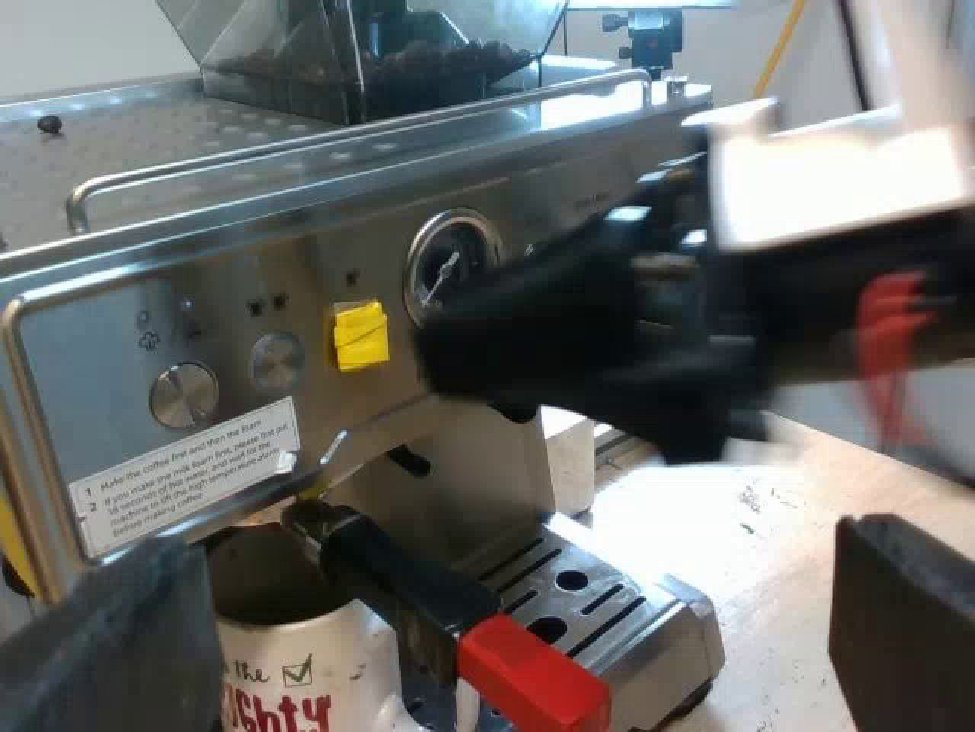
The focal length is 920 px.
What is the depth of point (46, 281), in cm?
23.0
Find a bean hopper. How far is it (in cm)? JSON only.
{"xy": [366, 44], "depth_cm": 35.3}
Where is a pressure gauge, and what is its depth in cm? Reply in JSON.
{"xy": [448, 260], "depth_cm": 32.4}
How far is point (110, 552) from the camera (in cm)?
26.2
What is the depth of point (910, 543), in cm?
10.4
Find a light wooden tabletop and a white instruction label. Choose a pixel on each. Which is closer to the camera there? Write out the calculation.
Light wooden tabletop: pixel (776, 519), depth ≈ 66.7 cm
White instruction label: pixel (183, 476), depth ≈ 27.2 cm
Compare the depths: 27.2 < 66.7
Answer: white instruction label
